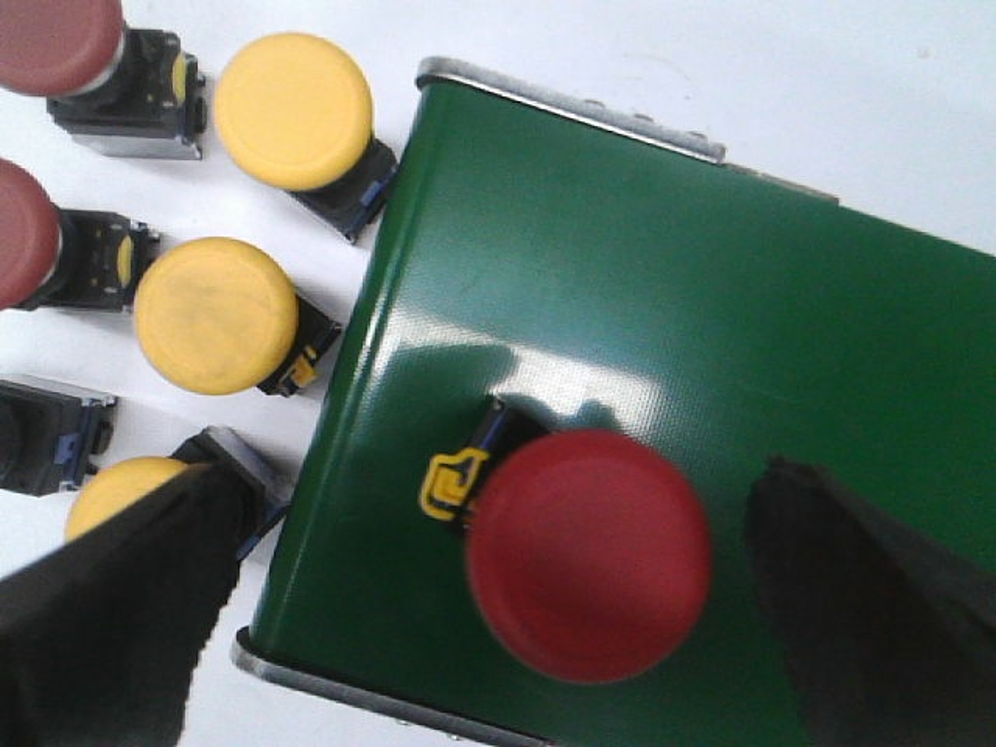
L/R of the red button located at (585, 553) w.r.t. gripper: right
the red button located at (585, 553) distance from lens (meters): 0.139
